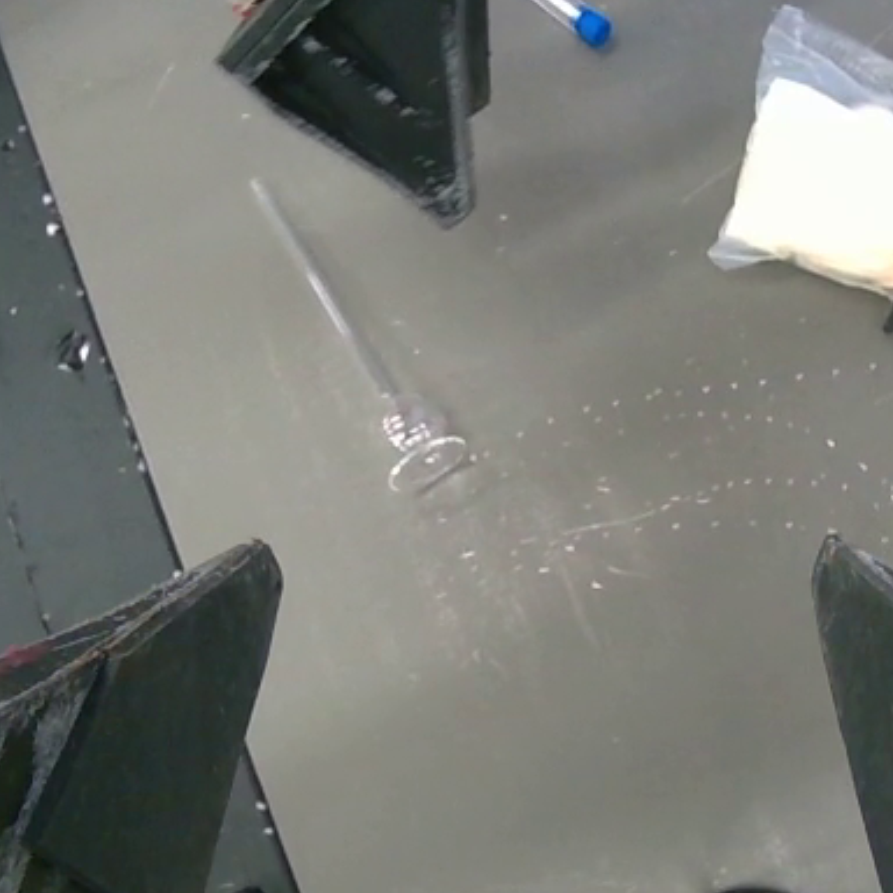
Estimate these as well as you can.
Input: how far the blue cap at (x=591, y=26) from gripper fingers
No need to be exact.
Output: approx. 0.35m
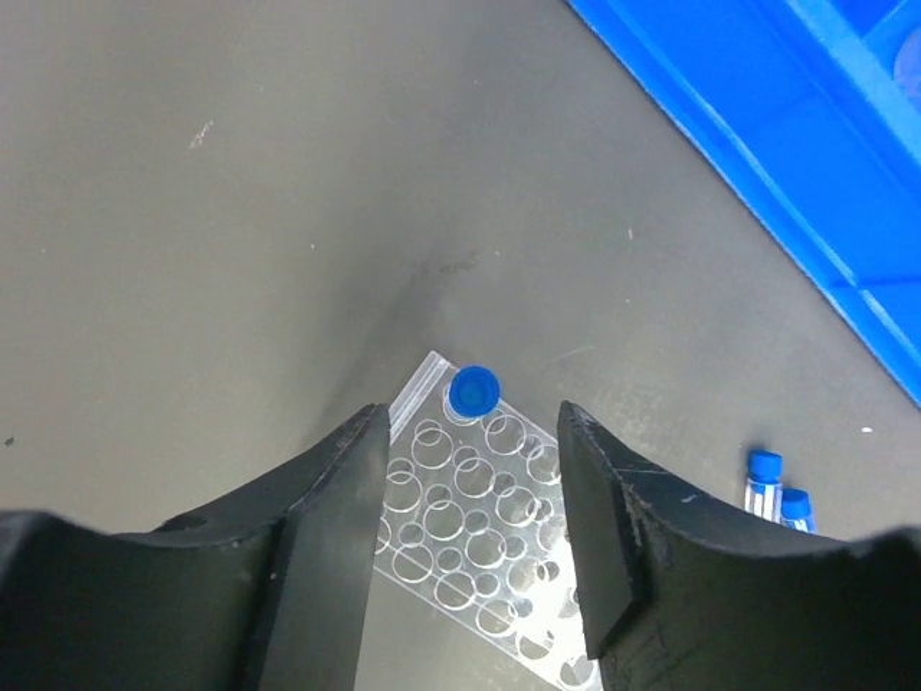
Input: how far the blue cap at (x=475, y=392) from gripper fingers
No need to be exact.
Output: approx. 0.01m
